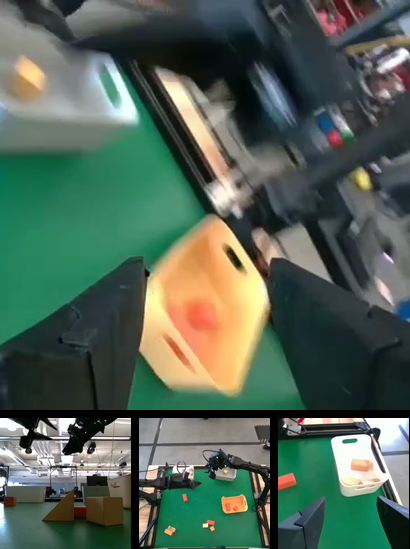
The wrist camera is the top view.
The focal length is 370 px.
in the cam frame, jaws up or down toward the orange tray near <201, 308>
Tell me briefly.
I'd say down.
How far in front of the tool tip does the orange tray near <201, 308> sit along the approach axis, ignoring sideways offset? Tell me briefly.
Roughly 310 mm ahead of the tips.
